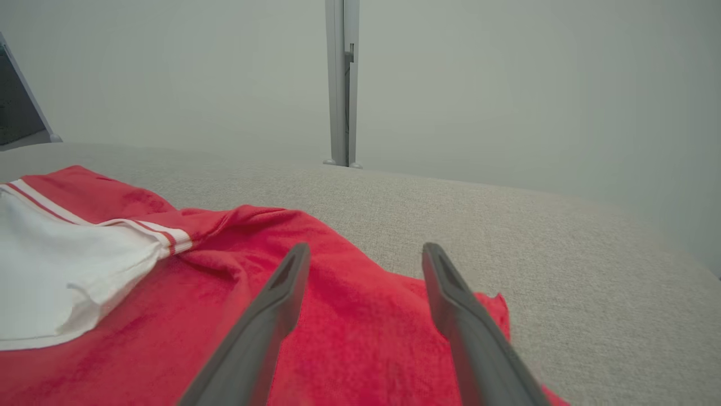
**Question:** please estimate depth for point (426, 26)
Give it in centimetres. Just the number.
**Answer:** 52.2

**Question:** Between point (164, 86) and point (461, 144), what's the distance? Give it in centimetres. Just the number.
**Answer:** 76.3

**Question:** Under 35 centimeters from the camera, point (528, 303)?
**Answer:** Yes.

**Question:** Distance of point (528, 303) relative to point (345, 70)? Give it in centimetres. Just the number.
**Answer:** 59.9

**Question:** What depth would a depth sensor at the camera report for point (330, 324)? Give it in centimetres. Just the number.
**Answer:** 16.5

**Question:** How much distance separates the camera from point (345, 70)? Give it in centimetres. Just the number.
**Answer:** 61.3

